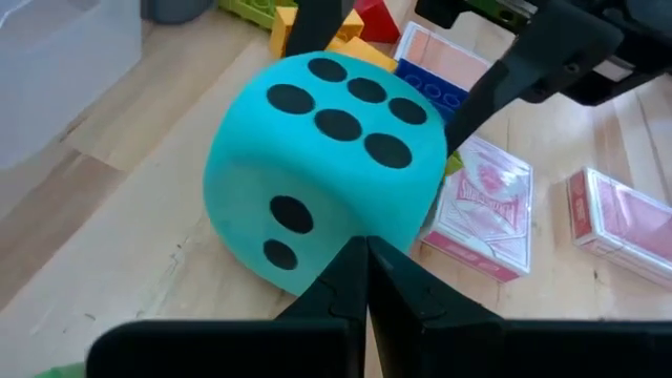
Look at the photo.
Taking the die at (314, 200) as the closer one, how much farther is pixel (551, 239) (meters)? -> approximately 0.135 m
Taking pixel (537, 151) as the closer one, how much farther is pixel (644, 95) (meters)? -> approximately 0.123 m
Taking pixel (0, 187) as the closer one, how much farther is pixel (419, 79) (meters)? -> approximately 0.096 m
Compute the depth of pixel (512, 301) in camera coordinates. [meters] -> approximately 0.207 m
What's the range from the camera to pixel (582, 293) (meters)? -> approximately 0.227 m
